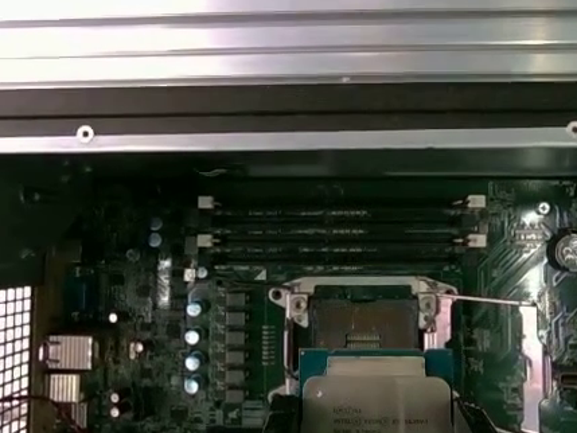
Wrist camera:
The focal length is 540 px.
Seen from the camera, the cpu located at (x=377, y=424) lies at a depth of 0.150 m.
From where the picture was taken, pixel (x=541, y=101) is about 0.139 m away.
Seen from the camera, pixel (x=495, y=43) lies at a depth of 0.310 m.
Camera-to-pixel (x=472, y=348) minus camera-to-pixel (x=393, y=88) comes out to 0.137 m.
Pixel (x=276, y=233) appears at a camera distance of 0.298 m.
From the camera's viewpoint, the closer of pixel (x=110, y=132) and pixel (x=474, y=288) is pixel (x=110, y=132).
